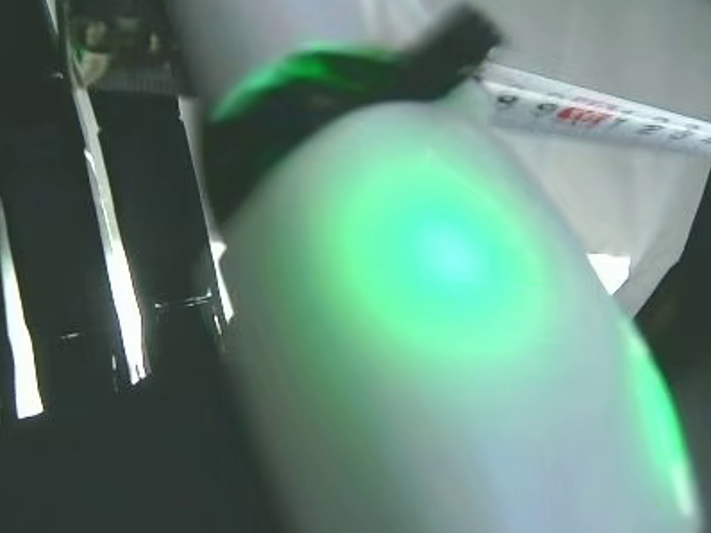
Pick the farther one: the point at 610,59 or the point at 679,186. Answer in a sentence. Of the two, the point at 610,59 and the point at 679,186, the farther is the point at 679,186.
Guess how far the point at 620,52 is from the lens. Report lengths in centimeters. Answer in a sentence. The point at 620,52 appears at a camera distance of 39.7 cm.
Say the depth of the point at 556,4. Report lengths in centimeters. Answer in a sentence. From where the picture was taken, the point at 556,4 is about 35.6 cm away.
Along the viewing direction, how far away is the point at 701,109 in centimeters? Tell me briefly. The scene depth at the point at 701,109 is 46.6 cm.
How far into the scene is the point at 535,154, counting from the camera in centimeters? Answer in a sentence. From the look of it, the point at 535,154 is 40.0 cm from the camera.
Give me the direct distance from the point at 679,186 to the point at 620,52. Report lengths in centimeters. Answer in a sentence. The estimated distance from the point at 620,52 to the point at 679,186 is 16.4 cm.
